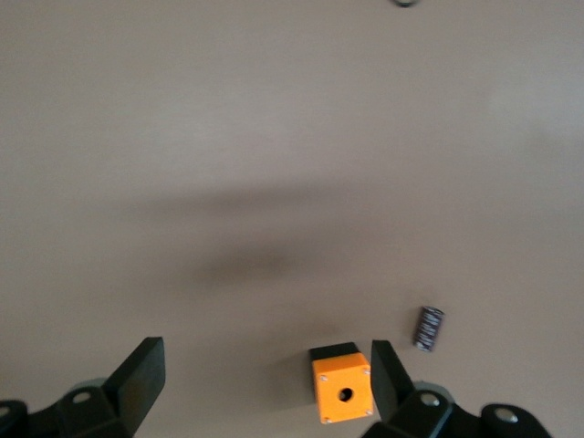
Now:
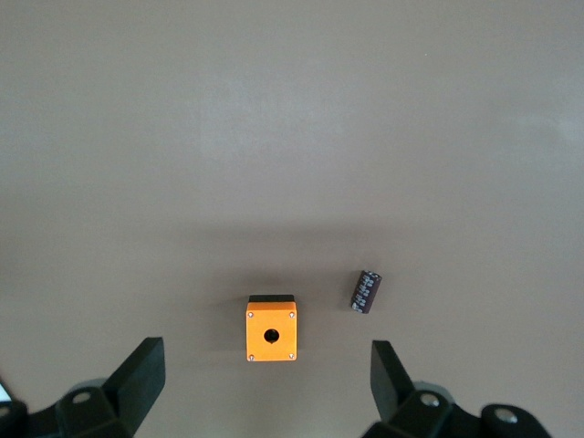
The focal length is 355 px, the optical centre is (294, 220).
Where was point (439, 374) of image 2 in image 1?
[501, 396]
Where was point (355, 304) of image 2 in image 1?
[419, 343]
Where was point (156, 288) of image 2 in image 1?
[209, 359]
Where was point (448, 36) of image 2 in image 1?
[493, 56]
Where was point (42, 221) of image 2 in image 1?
[71, 305]
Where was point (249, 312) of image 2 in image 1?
[320, 375]
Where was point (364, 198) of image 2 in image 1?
[419, 234]
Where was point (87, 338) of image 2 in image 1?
hidden
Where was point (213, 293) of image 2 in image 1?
[272, 354]
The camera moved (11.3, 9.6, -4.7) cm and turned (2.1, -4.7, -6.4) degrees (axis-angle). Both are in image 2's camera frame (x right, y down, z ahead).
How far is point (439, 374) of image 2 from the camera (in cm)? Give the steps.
In image 1: (501, 396)
Lens distortion: small
With the camera's turn undone = (501, 396) rotated by (-2.1, 4.7, 6.4) degrees = (523, 448)
Shift in x = 523 - 439 = 84 px
Pixels from centre = 523 - 294 = 229 px
Depth = (focal length * move right - pixels from centre * move ahead) / shift = (355 * 11.3 - 229 * (-4.7)) / 84 = (4011.5 - (-1076.3)) / 84 = 5087.8 / 84 = 60.6 cm
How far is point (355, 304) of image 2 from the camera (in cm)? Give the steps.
In image 1: (419, 343)
Lens distortion: small
With the camera's turn undone = (419, 343) rotated by (-2.1, 4.7, 6.4) degrees = (439, 377)
Shift in x = 439 - 355 = 84 px
Pixels from centre = 439 - 294 = 145 px
Depth = (focal length * move right - pixels from centre * move ahead) / shift = (355 * 11.3 - 145 * (-4.7)) / 84 = (4011.5 - (-681.5)) / 84 = 4693 / 84 = 55.9 cm
